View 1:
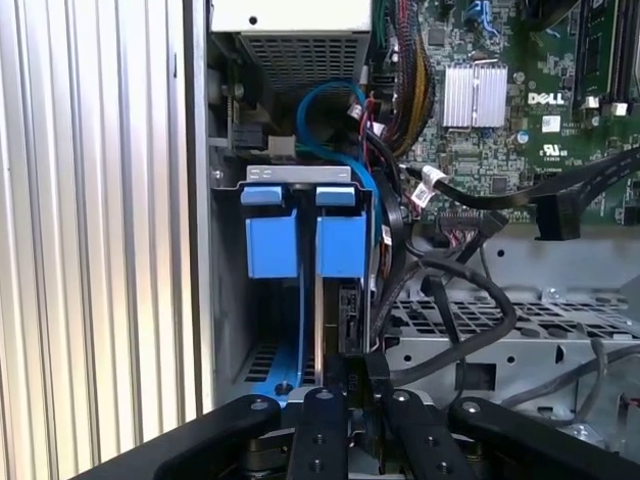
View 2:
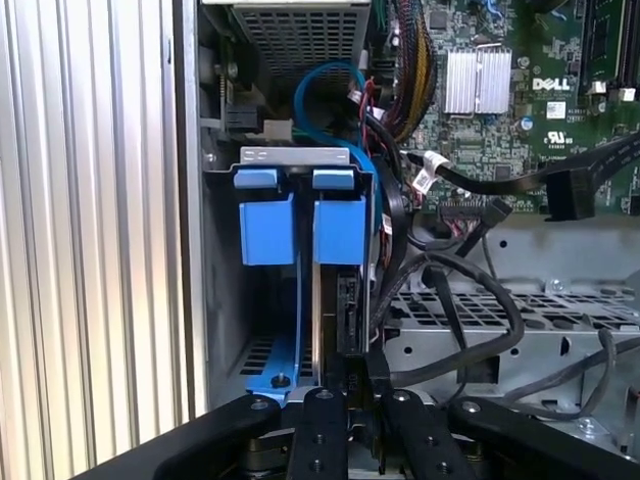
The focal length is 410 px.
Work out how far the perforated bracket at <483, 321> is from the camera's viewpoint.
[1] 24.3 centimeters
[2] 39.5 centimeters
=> 1
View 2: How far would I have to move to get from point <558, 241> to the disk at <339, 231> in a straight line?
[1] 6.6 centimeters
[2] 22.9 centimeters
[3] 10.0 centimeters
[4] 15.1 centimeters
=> 2
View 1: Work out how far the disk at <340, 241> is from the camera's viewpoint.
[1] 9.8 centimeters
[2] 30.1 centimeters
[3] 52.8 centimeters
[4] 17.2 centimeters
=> 4
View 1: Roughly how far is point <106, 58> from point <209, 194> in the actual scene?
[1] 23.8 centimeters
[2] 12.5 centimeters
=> 1
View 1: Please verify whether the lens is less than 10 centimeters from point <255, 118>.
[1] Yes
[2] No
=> 2
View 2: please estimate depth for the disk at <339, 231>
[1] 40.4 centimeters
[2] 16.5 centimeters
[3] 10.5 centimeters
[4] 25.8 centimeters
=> 2
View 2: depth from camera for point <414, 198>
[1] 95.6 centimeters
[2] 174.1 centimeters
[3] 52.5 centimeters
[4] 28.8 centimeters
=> 4
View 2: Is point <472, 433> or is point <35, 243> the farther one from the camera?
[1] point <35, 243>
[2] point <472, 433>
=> 1
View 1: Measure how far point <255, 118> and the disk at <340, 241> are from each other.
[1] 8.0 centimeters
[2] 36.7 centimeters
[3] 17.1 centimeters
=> 1
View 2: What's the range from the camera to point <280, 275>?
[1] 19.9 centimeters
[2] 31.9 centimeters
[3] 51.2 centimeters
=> 2
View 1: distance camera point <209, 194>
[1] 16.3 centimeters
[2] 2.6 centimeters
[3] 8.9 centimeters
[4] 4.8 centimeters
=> 1
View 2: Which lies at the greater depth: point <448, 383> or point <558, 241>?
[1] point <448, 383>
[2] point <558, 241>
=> 2
